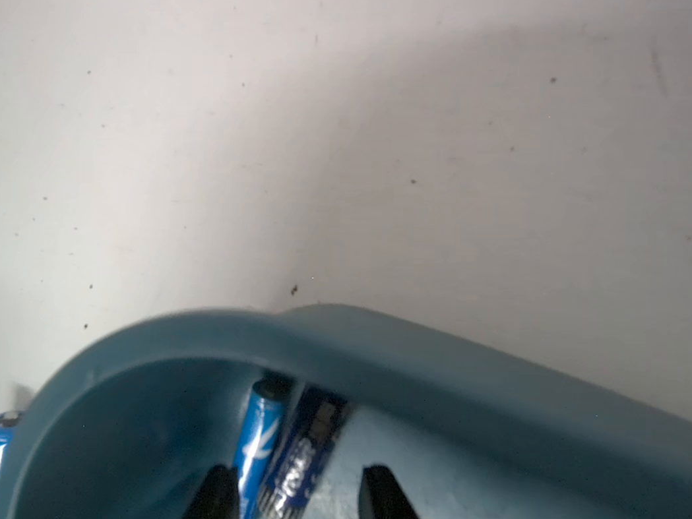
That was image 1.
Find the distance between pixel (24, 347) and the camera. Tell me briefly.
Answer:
The depth at pixel (24, 347) is 146 mm.
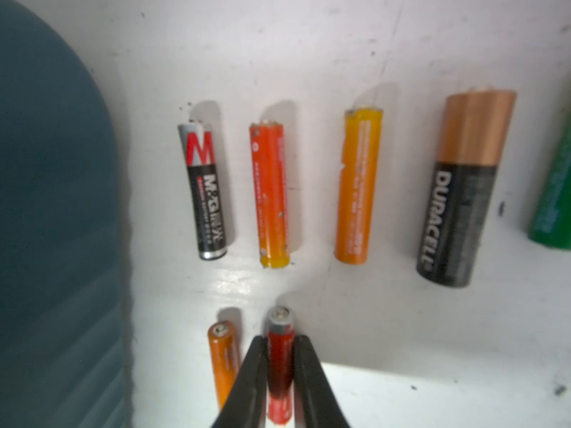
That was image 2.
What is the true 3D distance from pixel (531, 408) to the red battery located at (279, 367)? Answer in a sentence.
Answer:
The red battery located at (279, 367) lies at a distance from pixel (531, 408) of about 91 mm.
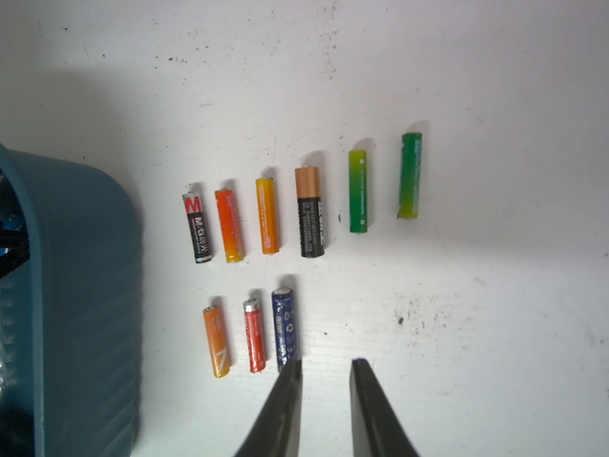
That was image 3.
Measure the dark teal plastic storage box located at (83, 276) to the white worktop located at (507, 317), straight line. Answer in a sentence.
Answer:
The distance of the dark teal plastic storage box located at (83, 276) from the white worktop located at (507, 317) is about 223 mm.
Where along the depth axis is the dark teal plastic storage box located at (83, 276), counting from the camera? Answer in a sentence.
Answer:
The distance from the camera to the dark teal plastic storage box located at (83, 276) is 133 mm.
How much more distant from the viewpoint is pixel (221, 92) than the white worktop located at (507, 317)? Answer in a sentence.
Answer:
The camera's distance to pixel (221, 92) is greater than its distance to the white worktop located at (507, 317) by 26 mm.
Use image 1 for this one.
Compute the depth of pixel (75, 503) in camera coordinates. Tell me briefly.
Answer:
Measured from the camera, pixel (75, 503) is 87 mm away.
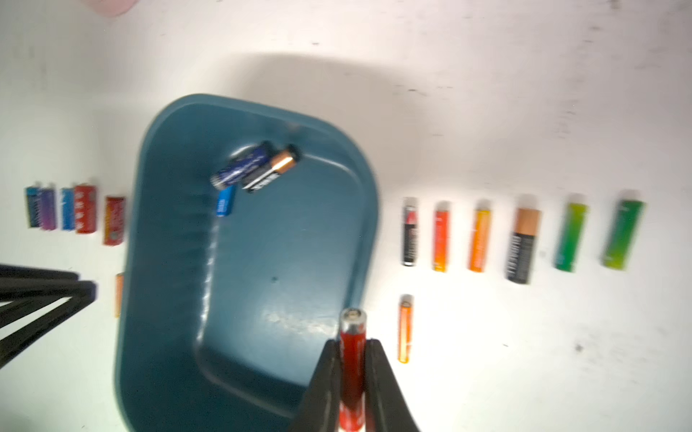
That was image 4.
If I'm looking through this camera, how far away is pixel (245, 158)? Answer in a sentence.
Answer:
From where the picture was taken, pixel (245, 158) is about 196 mm away.
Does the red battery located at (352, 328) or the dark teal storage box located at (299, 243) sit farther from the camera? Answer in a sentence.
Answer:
Looking at the red battery located at (352, 328) and the dark teal storage box located at (299, 243), the one further back is the dark teal storage box.
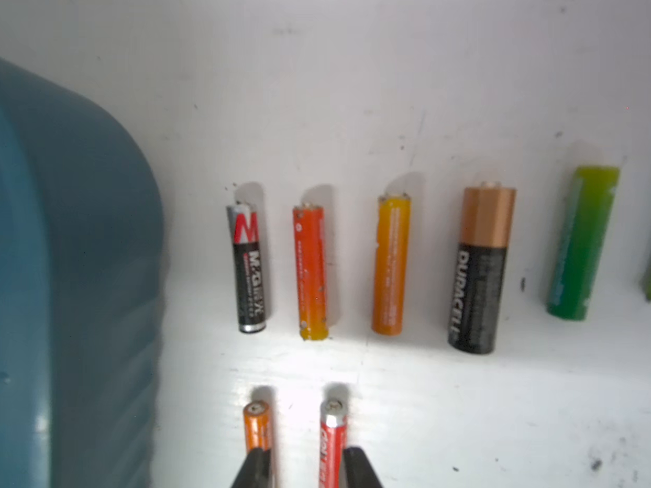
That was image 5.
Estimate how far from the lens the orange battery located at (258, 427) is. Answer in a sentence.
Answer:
The orange battery located at (258, 427) is at a depth of 124 mm.
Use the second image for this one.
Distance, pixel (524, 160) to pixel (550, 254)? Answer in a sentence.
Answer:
A string stretched from pixel (524, 160) to pixel (550, 254) would measure 29 mm.
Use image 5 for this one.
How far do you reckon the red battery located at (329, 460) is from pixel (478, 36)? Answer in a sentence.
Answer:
The real-world distance between the red battery located at (329, 460) and pixel (478, 36) is approximately 138 mm.
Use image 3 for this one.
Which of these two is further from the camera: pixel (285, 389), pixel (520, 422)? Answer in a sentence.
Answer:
Of pixel (285, 389) and pixel (520, 422), the more remote from the camera is pixel (520, 422).
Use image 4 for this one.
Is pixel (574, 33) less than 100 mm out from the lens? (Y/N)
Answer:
N
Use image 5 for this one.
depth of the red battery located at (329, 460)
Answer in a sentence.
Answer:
Looking through the camera, the red battery located at (329, 460) is about 124 mm away.
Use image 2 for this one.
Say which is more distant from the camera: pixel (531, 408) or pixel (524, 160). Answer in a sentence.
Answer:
Measured from the camera, the farther of pixel (531, 408) and pixel (524, 160) is pixel (531, 408).
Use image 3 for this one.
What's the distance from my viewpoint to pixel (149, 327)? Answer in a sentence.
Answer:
From where the picture was taken, pixel (149, 327) is about 193 mm away.
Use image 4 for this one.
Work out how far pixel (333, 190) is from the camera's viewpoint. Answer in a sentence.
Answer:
From where the picture was taken, pixel (333, 190) is about 196 mm away.
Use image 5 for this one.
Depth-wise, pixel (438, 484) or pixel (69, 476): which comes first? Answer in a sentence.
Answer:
Looking at pixel (438, 484) and pixel (69, 476), what sits nearer the lens is pixel (69, 476).
